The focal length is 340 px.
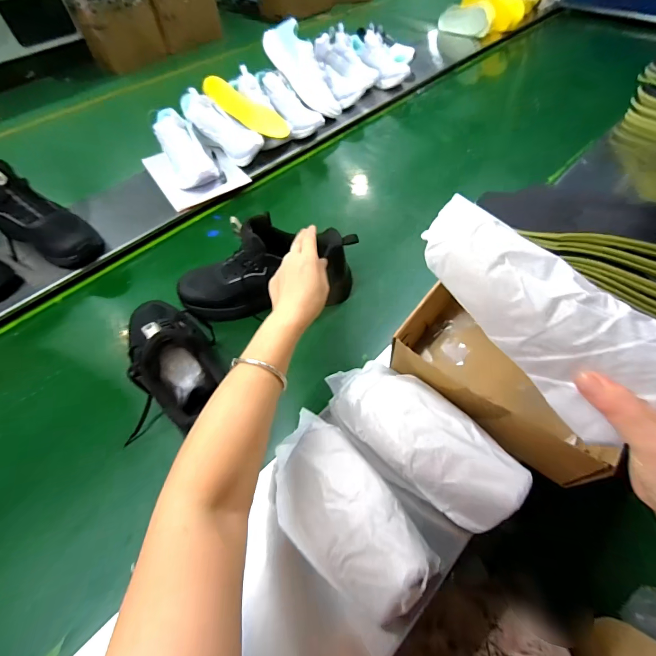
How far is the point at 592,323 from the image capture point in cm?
23.4

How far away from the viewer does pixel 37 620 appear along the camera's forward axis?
401 millimetres

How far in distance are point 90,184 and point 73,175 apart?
0.278 ft

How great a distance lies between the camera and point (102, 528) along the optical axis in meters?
0.465

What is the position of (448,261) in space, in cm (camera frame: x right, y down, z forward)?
(9.8, -5.5, 27.7)

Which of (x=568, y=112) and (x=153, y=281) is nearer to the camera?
(x=153, y=281)

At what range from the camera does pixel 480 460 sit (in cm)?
34.3

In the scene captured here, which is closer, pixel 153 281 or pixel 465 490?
pixel 465 490

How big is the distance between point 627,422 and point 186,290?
58.5 cm

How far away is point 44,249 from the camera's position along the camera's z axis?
64.7 cm

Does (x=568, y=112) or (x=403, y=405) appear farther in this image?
(x=568, y=112)

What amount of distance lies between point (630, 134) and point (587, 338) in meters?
1.030

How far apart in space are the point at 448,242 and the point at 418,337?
28.3 cm

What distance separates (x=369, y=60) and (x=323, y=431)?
1103 millimetres

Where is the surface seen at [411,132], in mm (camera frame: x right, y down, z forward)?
(242, -566, 987)

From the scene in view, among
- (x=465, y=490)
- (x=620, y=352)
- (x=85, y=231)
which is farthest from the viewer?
(x=85, y=231)

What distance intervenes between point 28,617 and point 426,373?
22.04 inches

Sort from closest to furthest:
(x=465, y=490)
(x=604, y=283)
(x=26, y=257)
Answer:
(x=465, y=490), (x=604, y=283), (x=26, y=257)

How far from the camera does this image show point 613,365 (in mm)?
232

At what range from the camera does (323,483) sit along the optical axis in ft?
1.223

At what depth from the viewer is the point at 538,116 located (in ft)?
3.632

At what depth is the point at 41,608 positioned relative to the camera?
408mm

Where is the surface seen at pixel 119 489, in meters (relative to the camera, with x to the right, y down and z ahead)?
(-0.301, 0.234, 0.493)
